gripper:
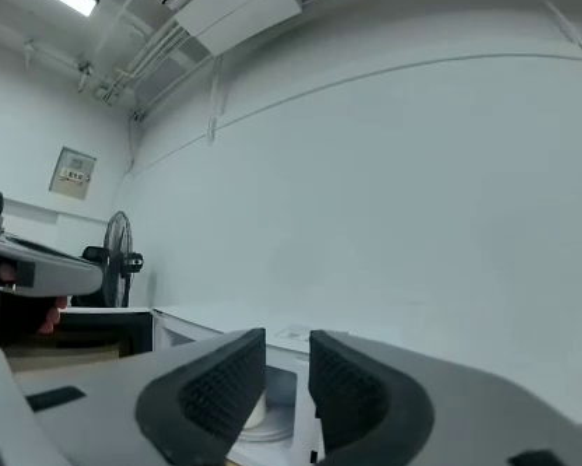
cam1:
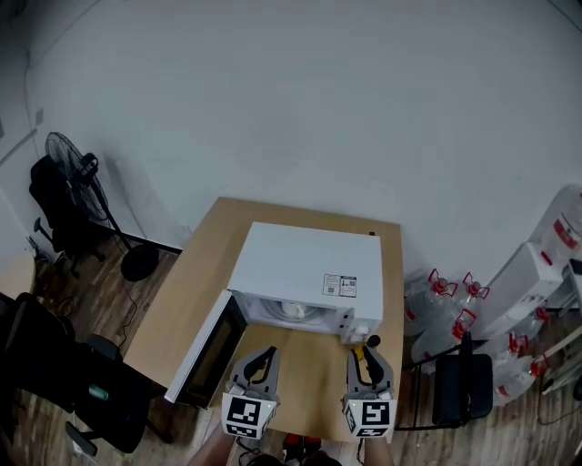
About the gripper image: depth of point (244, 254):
45.3 inches
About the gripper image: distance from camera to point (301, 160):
42.1 inches
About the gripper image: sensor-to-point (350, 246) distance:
34.6 inches
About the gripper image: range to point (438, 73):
30.2 inches
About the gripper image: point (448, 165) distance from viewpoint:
28.5 inches
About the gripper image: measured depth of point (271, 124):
48.3 inches
